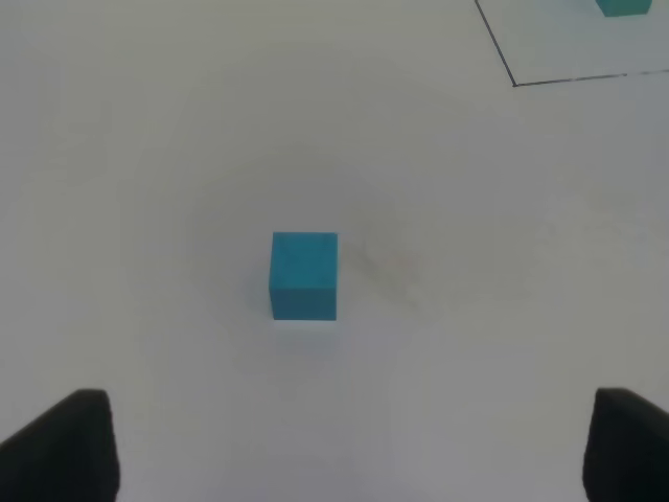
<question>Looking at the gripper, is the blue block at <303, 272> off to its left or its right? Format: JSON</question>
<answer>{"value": "left"}</answer>
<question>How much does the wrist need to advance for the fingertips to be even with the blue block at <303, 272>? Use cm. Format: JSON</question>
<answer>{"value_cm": 23.0}</answer>
